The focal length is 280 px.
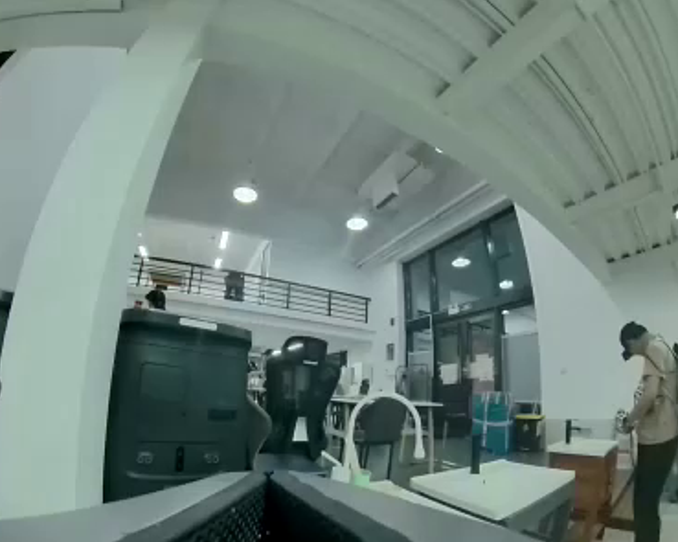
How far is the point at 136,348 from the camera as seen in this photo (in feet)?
2.27

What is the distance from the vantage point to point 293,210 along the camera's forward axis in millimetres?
6709

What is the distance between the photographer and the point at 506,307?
488.2 centimetres

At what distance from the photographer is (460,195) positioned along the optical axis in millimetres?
5621

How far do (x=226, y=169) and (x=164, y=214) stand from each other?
183.0 centimetres

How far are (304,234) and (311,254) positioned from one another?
0.63 metres

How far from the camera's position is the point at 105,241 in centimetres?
51.0

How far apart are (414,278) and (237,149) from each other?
4.88 meters

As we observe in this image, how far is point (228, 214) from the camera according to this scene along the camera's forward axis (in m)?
6.28

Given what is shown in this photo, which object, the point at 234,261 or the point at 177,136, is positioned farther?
the point at 234,261

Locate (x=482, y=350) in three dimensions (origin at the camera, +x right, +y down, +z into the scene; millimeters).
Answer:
(2734, 1354, 5024)

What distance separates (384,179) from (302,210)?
202.0 cm

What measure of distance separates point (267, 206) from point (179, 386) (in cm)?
623.3

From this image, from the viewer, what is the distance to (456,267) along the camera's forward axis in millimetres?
6046

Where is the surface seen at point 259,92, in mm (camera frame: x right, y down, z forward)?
(-1153, -3035, 4342)

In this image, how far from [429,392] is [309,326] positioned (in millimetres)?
3106

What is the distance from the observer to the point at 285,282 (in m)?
6.78

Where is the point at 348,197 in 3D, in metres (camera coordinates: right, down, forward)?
(0.226, -1.637, 6.412)

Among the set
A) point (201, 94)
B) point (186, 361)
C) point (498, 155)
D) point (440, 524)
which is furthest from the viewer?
point (201, 94)

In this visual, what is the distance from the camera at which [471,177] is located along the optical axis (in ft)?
17.76

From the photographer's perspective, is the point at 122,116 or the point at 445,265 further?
the point at 445,265

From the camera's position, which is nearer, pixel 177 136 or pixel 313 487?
pixel 313 487

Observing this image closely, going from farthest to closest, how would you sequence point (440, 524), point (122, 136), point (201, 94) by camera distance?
point (201, 94) > point (122, 136) > point (440, 524)
